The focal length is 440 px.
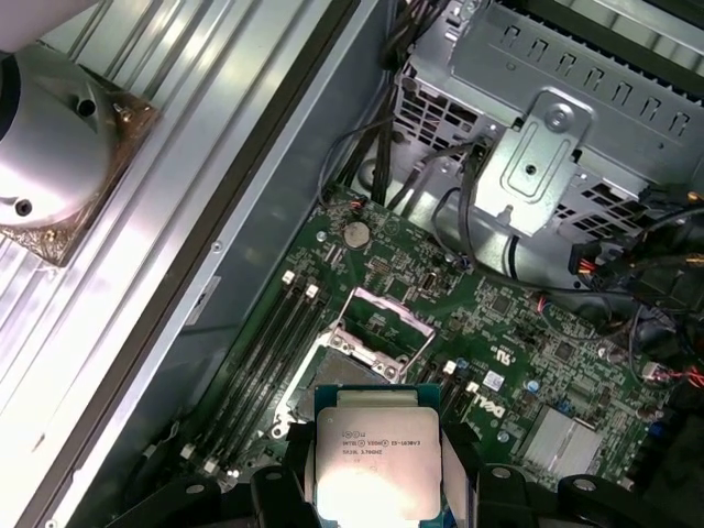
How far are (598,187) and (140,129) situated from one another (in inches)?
13.94

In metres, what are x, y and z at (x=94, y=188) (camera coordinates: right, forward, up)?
(-0.214, 0.358, 0.067)

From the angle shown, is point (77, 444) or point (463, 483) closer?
point (463, 483)

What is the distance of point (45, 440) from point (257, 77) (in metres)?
0.35

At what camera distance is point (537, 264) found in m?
0.35

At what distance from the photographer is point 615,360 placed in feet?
1.07

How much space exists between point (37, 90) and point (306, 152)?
0.20 meters

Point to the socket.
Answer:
(344,380)

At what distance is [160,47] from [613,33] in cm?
35.4

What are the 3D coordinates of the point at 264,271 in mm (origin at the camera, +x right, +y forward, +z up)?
(-64, 317, -1)

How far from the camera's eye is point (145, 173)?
0.37 m

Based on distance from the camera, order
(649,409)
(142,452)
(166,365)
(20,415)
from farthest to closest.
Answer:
(20,415) > (649,409) > (142,452) > (166,365)

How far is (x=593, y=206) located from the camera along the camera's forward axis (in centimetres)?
29.6

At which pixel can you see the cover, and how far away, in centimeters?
[382,317], 33.5 centimeters

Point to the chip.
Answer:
[377,461]

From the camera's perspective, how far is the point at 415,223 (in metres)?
0.34

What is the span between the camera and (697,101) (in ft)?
0.85

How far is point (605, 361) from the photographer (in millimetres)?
327

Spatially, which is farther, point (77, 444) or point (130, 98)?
point (130, 98)

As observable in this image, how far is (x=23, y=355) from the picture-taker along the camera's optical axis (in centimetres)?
36.0
